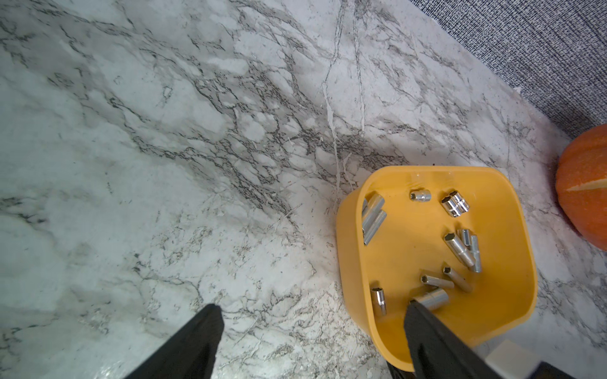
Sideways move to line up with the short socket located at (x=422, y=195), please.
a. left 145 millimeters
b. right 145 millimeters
b
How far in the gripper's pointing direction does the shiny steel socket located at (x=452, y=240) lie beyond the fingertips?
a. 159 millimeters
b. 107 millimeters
a
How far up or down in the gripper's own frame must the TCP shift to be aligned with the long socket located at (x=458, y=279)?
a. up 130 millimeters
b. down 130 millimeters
b
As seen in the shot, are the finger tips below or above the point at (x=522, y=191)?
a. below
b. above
a
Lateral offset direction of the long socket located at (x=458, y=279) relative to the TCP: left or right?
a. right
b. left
a
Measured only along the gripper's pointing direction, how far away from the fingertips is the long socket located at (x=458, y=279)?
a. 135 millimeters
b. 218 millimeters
a
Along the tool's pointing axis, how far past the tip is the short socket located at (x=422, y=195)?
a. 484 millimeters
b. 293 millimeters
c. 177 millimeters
c
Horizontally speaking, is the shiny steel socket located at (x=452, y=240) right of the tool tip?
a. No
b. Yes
b
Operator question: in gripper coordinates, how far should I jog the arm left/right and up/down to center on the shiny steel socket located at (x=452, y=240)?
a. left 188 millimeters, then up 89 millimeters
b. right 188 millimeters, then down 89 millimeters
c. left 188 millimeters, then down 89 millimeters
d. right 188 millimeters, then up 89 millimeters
b
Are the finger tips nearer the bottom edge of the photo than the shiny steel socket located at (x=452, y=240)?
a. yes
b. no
a
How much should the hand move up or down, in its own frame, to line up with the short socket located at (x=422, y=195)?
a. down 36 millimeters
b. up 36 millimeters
a
